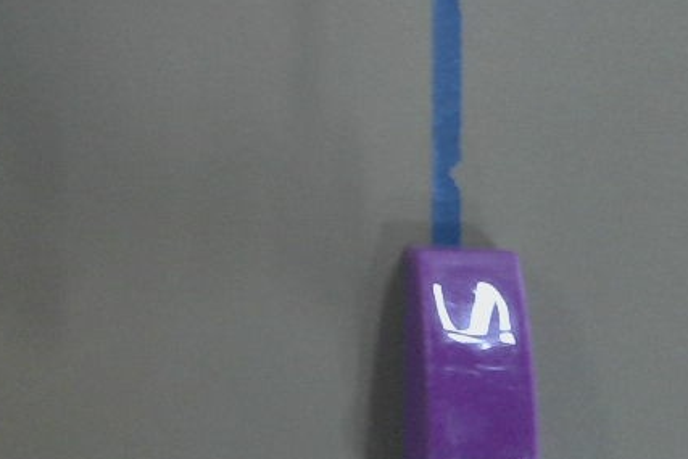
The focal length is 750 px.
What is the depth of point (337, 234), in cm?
24.1
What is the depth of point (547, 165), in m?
0.248
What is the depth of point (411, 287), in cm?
22.8
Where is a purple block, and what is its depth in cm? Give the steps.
Location: (472, 443)
Endpoints: (408, 397), (534, 397)
Size in the image = 534 - 408 = 126 px
Real size: about 3.6 cm
Depth = focal length * real size / size in the image = 750 * 3.6 / 126 = 21.4 cm
